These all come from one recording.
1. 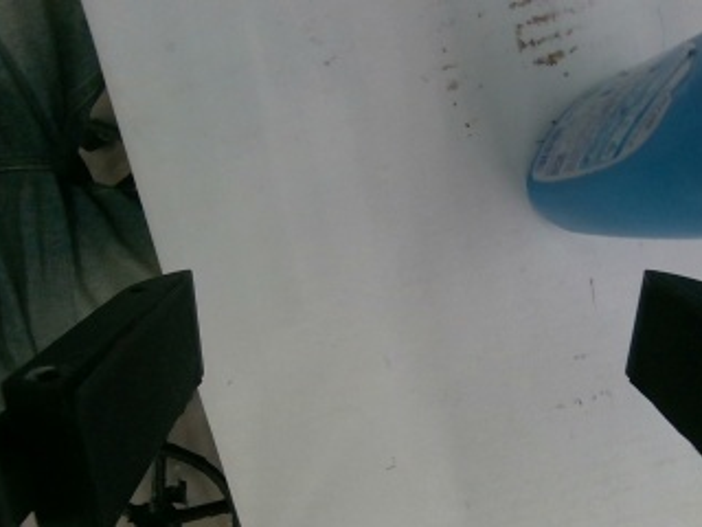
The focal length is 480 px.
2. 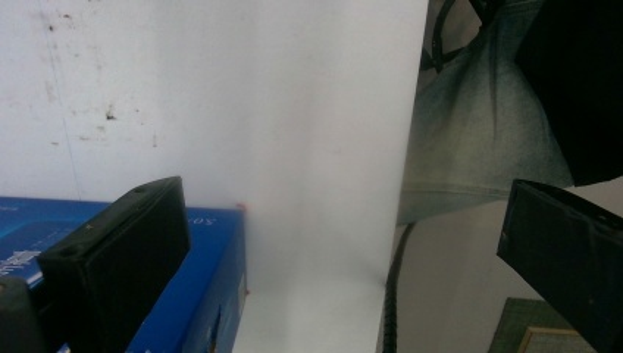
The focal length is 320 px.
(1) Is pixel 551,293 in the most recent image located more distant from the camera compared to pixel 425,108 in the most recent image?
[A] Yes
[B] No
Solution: B
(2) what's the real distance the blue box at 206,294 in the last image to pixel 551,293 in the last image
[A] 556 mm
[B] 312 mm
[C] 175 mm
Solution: C
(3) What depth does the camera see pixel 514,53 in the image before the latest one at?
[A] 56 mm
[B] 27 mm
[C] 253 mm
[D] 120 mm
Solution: C
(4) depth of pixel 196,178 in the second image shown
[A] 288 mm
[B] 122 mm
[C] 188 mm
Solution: A
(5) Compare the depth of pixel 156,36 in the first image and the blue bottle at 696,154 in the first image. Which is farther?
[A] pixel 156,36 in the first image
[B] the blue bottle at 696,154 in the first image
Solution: A
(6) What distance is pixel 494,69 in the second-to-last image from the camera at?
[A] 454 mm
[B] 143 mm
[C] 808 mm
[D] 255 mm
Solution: D
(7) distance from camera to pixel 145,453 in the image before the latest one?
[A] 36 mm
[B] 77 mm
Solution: B
